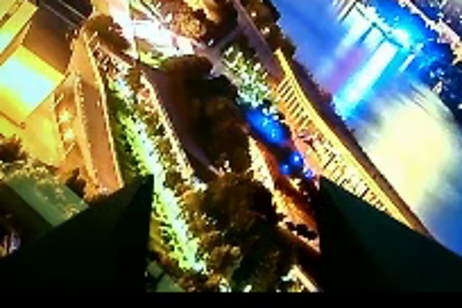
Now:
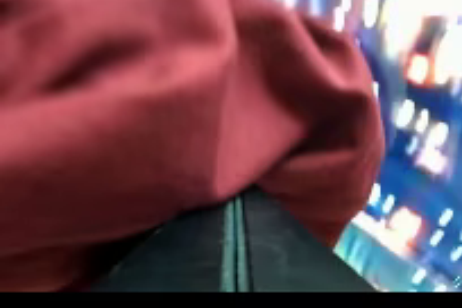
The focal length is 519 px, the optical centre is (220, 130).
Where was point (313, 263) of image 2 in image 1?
on the gripper
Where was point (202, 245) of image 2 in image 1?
on the gripper
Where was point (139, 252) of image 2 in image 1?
on the gripper
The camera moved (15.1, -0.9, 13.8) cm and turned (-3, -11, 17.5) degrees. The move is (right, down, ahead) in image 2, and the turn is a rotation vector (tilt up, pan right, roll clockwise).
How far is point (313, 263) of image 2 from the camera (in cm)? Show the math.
In image 1: it moves with the camera, so can't triangulate
Depth ≈ 10.2 cm
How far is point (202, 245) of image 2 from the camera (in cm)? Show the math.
In image 1: it moves with the camera, so can't triangulate
Depth ≈ 11.4 cm
